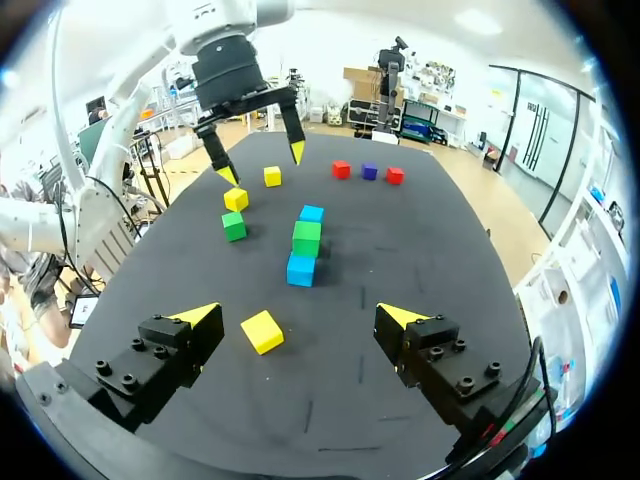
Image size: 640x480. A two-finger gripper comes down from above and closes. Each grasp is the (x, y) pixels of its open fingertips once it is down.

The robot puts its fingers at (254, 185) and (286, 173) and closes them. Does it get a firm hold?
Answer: Yes

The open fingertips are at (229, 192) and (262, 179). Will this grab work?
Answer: No

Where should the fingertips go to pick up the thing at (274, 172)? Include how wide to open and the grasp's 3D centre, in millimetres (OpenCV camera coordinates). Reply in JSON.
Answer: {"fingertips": [[260, 181], [284, 178]], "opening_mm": 51, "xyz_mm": [-70, -109, 427]}

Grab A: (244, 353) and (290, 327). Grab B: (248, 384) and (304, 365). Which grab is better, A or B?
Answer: A

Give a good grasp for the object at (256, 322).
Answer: [[243, 348], [285, 324]]

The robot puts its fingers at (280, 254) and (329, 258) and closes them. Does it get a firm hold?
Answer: Yes

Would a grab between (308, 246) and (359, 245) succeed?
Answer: No

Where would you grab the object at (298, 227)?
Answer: [[283, 251], [326, 259]]

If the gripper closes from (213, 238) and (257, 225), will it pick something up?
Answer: Yes

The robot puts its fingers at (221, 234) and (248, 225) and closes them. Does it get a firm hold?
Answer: Yes

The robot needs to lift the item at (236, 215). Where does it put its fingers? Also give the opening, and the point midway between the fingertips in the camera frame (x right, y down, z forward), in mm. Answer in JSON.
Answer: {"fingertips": [[219, 235], [250, 225]], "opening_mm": 51, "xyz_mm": [-110, -3, 313]}

